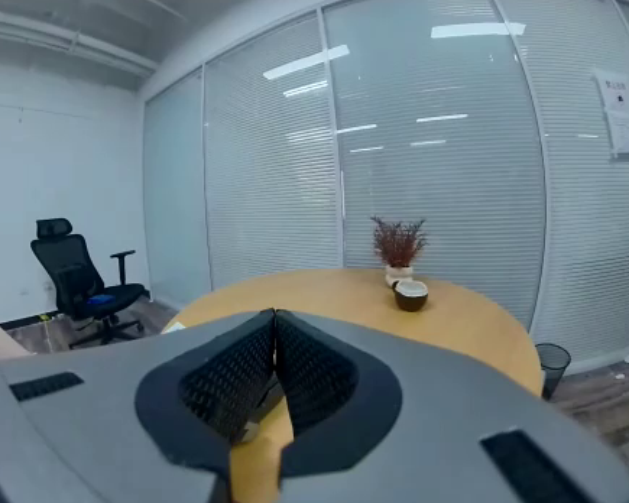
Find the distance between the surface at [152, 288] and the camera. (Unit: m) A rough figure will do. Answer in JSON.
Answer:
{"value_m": 2.11}
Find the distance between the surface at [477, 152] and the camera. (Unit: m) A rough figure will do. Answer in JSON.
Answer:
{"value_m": 0.86}
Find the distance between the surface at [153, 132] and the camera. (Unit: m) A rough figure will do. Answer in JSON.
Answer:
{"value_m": 1.64}
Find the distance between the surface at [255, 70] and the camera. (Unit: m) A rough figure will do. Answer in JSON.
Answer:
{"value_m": 1.13}
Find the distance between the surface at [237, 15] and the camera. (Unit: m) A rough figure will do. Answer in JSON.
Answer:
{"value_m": 1.04}
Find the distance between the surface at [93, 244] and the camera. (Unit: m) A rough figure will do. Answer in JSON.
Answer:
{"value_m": 1.55}
